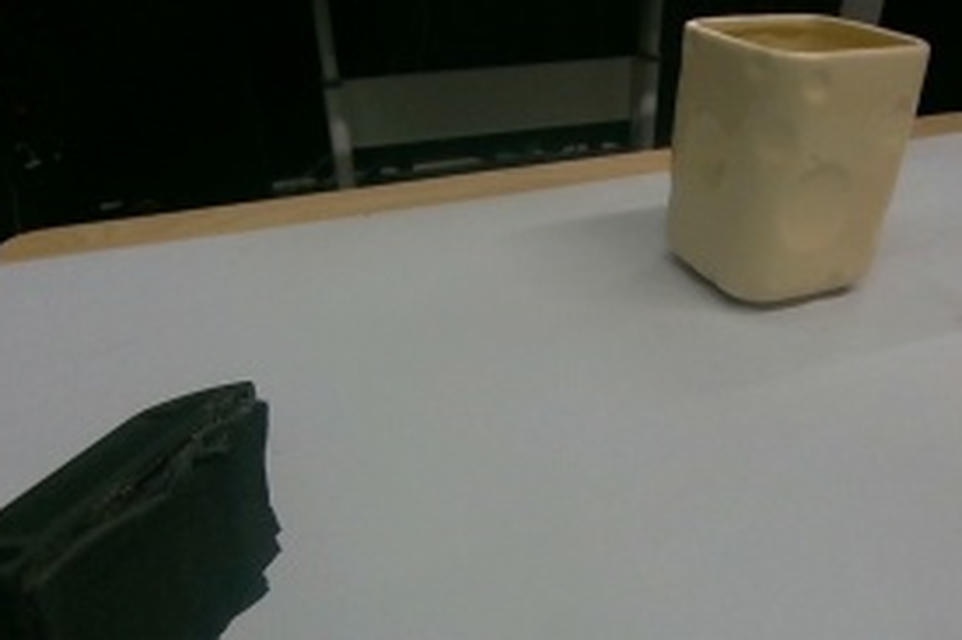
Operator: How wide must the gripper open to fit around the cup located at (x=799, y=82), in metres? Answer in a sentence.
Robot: I'd estimate 0.099 meters.
